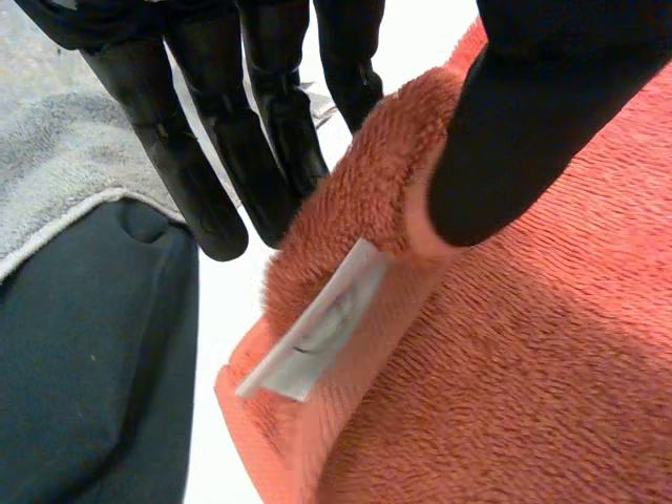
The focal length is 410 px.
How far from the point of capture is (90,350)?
16.9 centimetres

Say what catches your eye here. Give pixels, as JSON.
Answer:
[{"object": "towel", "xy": [504, 348]}, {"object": "white label", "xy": [315, 336]}]

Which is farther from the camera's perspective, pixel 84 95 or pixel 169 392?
pixel 84 95

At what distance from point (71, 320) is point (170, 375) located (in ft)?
0.153

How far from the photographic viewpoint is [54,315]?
0.563ft

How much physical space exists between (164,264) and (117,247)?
0.023m

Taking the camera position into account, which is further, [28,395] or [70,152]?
[70,152]

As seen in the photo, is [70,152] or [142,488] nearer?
[142,488]

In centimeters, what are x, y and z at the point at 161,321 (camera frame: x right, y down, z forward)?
(-8.1, 3.1, 19.0)

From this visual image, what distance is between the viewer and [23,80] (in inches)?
18.17

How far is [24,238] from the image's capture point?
188 mm

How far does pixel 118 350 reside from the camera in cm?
17.2

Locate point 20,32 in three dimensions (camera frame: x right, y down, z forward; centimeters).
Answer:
(-34.1, -24.1, 44.2)

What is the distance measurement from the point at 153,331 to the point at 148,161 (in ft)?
0.399

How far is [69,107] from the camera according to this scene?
268mm

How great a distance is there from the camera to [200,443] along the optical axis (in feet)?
0.559

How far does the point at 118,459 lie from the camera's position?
15.6 centimetres
